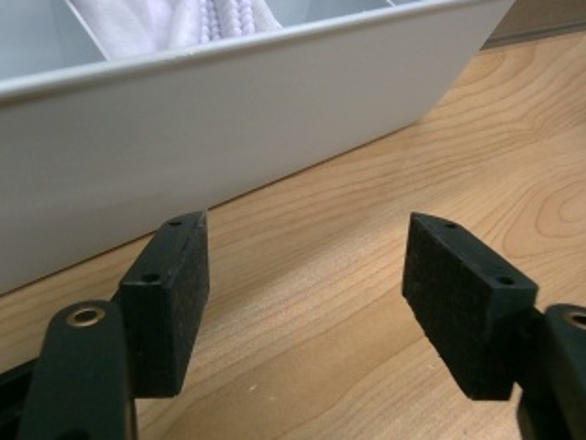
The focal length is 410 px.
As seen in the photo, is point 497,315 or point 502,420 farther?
point 502,420

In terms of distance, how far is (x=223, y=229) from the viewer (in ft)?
0.748

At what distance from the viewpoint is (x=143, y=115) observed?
5.59 inches

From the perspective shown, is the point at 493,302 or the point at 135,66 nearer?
the point at 493,302

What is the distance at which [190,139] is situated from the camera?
168 mm

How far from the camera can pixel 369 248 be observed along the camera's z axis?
251mm

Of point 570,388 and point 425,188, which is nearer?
point 570,388

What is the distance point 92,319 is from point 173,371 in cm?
1.8

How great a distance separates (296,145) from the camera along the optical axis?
8.82 inches

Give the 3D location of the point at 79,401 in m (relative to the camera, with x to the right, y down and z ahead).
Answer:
(-0.027, 0.023, 0.049)

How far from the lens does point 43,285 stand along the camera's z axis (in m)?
0.182

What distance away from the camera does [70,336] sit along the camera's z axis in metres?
0.060

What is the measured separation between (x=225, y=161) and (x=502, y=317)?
14.8 centimetres

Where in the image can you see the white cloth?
[190,17]

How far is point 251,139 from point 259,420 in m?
0.130

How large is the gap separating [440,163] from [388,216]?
0.073m

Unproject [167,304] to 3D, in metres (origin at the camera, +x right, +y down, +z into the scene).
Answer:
(-0.022, 0.015, 0.071)

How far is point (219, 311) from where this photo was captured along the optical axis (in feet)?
0.667
